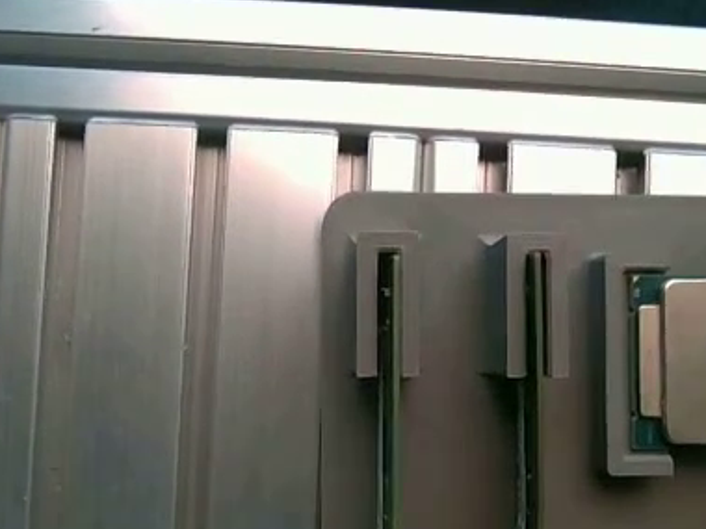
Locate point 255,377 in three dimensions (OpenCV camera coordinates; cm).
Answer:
(-2.7, 3.2, 20.3)

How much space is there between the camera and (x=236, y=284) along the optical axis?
0.678 ft

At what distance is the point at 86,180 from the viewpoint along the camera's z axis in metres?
0.211

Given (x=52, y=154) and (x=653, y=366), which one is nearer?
(x=653, y=366)

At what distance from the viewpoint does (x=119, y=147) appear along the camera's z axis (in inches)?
8.34

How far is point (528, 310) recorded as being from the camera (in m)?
0.176

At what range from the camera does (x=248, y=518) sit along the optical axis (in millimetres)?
199

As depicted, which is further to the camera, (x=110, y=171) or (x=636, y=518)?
(x=110, y=171)

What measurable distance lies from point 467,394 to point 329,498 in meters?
0.046

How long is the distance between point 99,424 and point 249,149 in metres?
0.088

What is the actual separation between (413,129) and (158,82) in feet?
0.243

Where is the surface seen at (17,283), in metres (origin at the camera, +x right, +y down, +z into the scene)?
(-0.095, 0.005, 0.208)

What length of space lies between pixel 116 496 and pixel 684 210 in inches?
6.98

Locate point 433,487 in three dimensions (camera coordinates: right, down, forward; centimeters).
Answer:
(2.2, 6.0, 19.2)

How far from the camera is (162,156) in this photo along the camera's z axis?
21.2cm

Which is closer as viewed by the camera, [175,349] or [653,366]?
[653,366]

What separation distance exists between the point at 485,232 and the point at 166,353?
0.095 m

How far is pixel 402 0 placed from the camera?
1.102 m

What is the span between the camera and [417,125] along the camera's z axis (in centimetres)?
21.3

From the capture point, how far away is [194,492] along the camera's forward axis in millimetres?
201

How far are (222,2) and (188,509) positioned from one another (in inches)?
5.68
